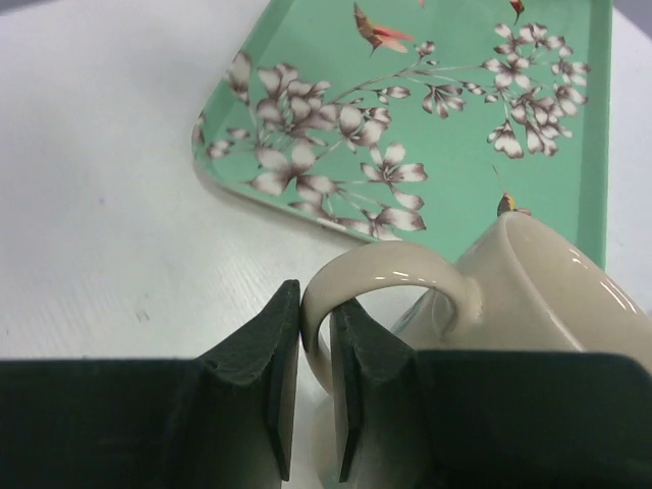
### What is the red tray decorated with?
The tray is green rather than red, and it is decorated with flowers and birds.

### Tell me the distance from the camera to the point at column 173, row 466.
~31 mm

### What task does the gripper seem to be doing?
It seems to be moving a cream-colored cup by its handle, either onto or away from the green tray.

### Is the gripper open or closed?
The gripper is mostly closed, with its fingers around the handle of a cup.

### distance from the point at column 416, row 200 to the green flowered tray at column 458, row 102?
~109 mm

